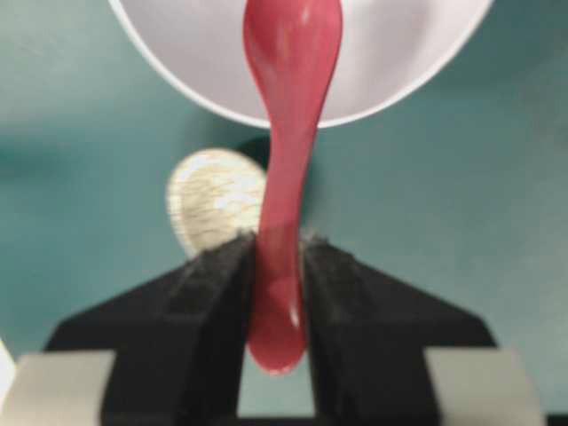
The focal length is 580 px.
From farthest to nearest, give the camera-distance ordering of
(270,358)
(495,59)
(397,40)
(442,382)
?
(495,59) > (397,40) > (270,358) > (442,382)

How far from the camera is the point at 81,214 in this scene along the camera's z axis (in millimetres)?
366

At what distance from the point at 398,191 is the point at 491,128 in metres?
0.05

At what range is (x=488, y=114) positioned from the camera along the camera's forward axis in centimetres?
26.6

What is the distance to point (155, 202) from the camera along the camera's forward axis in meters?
0.34

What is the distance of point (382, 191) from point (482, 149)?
2.06 inches

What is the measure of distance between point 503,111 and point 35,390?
0.796ft

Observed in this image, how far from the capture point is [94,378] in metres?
0.07

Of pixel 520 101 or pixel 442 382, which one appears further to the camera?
pixel 520 101

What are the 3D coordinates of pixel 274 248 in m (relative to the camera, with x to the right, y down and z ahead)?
(-0.002, 0.008, 0.158)

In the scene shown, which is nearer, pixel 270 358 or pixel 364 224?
pixel 270 358

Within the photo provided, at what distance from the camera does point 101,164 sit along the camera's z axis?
1.132ft

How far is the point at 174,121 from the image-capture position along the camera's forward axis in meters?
0.32

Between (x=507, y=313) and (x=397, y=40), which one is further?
(x=507, y=313)

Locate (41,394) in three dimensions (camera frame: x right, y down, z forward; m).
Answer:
(-0.030, 0.022, 0.072)

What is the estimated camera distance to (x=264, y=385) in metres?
0.38

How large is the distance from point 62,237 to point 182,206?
117 millimetres

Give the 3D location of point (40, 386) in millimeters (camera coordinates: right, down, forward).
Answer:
(-30, 21, 73)

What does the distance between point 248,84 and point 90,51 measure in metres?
0.12

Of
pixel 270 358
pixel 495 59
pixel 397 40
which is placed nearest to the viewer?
pixel 270 358

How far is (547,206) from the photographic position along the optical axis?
0.27 metres

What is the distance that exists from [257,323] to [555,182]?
0.18m

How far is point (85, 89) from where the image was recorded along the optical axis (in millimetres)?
327
